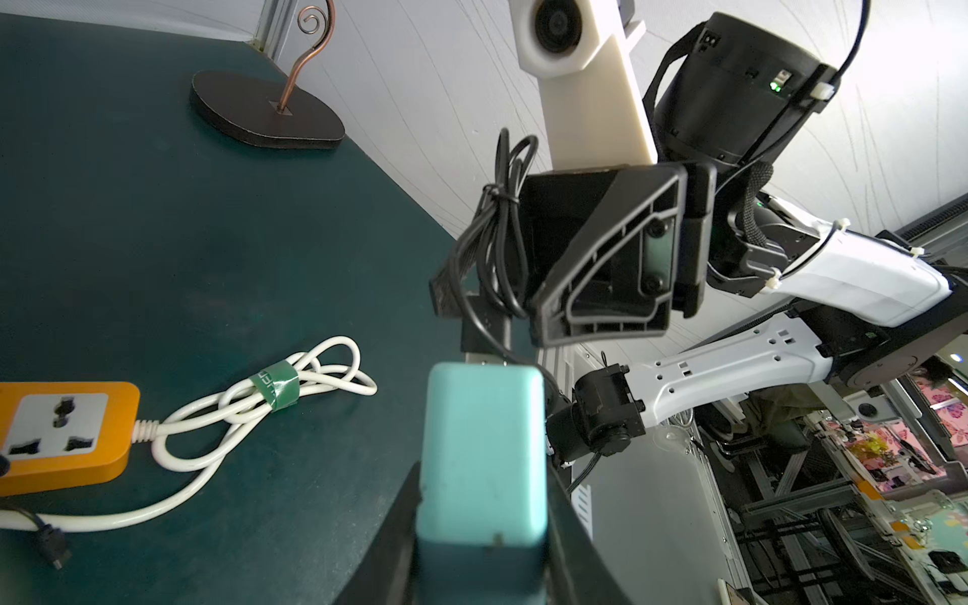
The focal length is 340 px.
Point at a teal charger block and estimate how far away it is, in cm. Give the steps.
Position in the image: (485, 459)
Opposite edges: (422, 452), (545, 458)
Span in pixels = sqrt((545 - 422)^2 + (458 - 452)^2) = 123 px
True span ≈ 2.7 cm
Depth = focal length * true span / span in pixels = 340 * 2.7 / 123 = 7.5 cm
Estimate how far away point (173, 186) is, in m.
0.34
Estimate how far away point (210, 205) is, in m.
0.36
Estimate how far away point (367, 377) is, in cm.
35.9
